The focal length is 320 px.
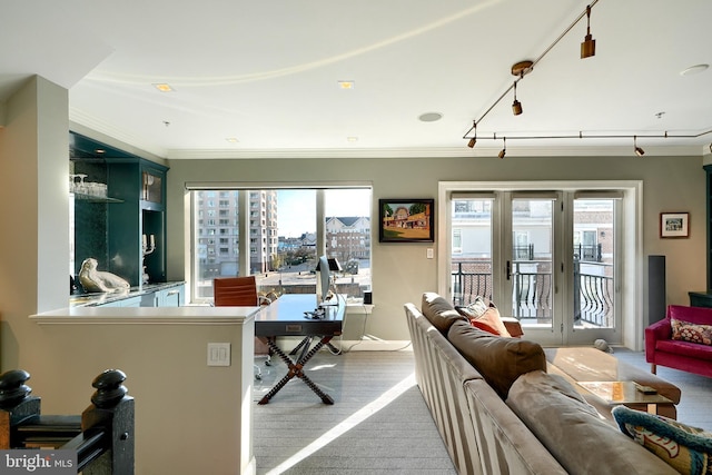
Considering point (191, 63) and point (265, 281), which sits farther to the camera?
point (265, 281)

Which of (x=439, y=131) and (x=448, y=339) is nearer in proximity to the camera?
(x=448, y=339)

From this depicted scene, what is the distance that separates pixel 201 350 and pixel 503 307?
3.77 metres

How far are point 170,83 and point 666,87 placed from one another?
12.5 ft

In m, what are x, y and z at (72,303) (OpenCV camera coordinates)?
(-2.41, 0.56, 2.72)

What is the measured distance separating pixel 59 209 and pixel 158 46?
1152 mm

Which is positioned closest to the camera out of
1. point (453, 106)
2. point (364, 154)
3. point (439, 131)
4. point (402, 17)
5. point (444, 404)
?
point (402, 17)

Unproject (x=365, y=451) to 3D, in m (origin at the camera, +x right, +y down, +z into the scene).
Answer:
(0.06, 1.44, 2.15)

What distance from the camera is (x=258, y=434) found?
2.33 metres

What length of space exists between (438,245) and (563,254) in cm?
169

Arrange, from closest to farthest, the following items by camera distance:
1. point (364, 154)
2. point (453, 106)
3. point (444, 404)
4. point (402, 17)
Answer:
point (402, 17)
point (444, 404)
point (453, 106)
point (364, 154)

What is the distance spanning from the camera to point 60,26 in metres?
1.68

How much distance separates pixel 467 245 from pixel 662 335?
6.92ft

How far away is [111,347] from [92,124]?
2.43m

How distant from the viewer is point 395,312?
412 cm

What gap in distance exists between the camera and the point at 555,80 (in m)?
2.37

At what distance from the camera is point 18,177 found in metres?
1.80

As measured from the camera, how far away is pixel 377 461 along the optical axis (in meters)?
2.05

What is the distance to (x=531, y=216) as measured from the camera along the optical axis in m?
4.25

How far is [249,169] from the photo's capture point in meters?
4.17

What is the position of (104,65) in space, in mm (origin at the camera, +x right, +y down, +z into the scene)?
(-1674, -1146, 2119)

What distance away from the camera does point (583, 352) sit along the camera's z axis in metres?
2.88
